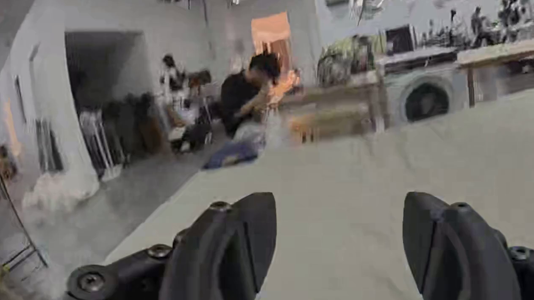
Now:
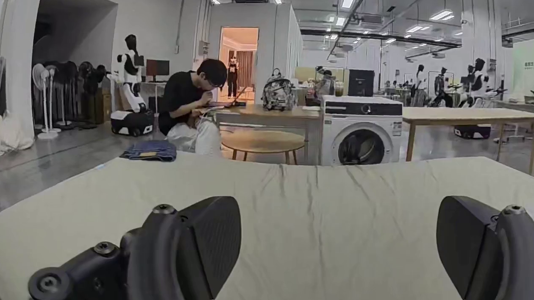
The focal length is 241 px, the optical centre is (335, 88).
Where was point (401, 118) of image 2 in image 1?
[458, 64]
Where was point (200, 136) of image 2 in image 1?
[268, 128]
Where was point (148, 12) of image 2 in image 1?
[175, 29]
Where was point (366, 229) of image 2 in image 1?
[465, 173]
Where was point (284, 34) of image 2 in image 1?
[312, 11]
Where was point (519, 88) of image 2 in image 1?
out of view
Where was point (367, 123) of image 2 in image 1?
[427, 76]
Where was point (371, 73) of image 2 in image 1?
[406, 29]
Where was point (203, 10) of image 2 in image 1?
[227, 11]
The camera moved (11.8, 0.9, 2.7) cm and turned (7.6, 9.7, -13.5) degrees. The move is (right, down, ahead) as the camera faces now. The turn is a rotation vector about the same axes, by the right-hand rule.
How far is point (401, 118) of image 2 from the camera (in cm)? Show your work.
Match in image 1: (458, 64)
Lens distortion: too large to triangulate
Depth by eye ≈ 176.3 cm
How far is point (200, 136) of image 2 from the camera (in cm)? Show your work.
Match in image 1: (268, 128)
Lens distortion: too large to triangulate
Depth by eye ≈ 161.8 cm
